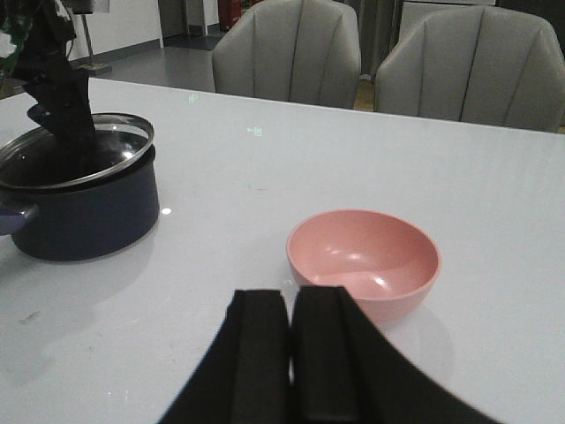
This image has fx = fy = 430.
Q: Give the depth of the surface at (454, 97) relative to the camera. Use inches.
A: 49.0 inches.
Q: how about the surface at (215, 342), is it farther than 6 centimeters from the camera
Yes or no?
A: Yes.
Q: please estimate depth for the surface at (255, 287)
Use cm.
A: 43.0 centimeters.
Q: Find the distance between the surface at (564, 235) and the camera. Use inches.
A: 20.4 inches.
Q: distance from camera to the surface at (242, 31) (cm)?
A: 138.5 centimeters.
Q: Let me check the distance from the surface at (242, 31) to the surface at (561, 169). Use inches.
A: 40.3 inches.
